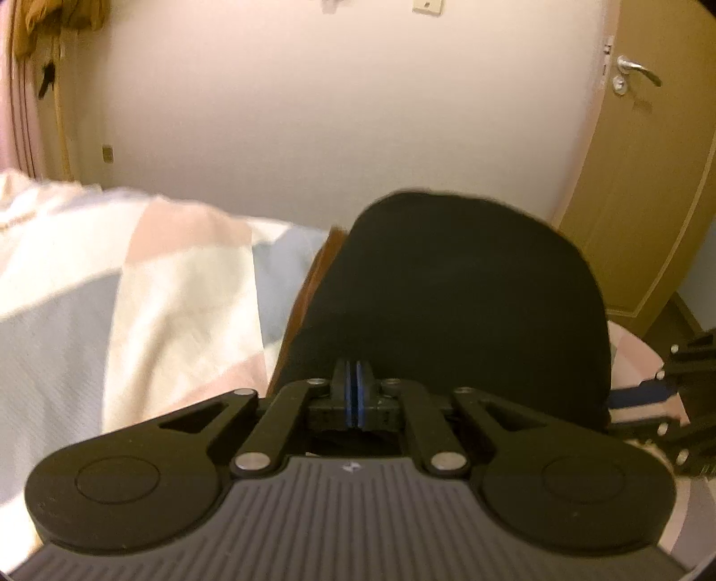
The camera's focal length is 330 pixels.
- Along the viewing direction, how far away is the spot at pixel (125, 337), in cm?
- roughly 18.5 cm
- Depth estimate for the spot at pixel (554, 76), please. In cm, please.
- roughly 75.2 cm
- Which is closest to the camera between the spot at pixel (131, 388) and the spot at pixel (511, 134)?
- the spot at pixel (131, 388)
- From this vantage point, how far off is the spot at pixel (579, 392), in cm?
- roughly 15.8 cm
